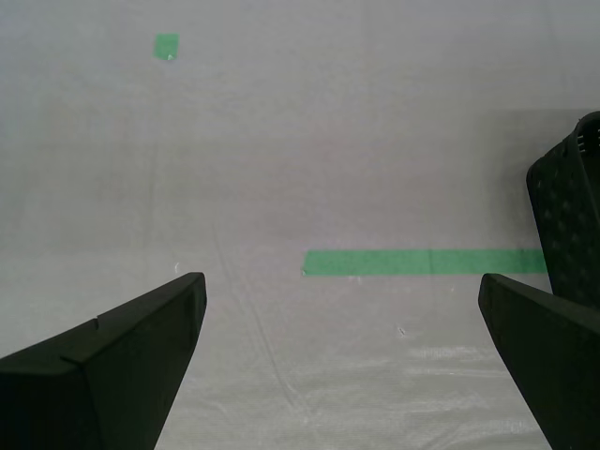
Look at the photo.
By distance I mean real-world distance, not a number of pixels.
Q1. Between the spot at pixel (x=104, y=172) and the spot at pixel (x=346, y=234), what's the distance?
A1. 18.9 cm

Q2. Find the distance between the spot at pixel (x=493, y=192) and the camera.
A2. 29.0 cm

Q3. What's the range from the camera to the spot at pixel (x=403, y=157)?
A3. 29.2 cm

Q4. Work out how far the spot at pixel (x=104, y=172) is from the camera's viewpoint.
A4. 27.6 cm

Q5. Depth of the spot at pixel (x=448, y=336) from the viewer?
A5. 25.7 cm

Q6. How far does the spot at pixel (x=265, y=139) lie from the point of view of this shot?
A6. 28.9 cm

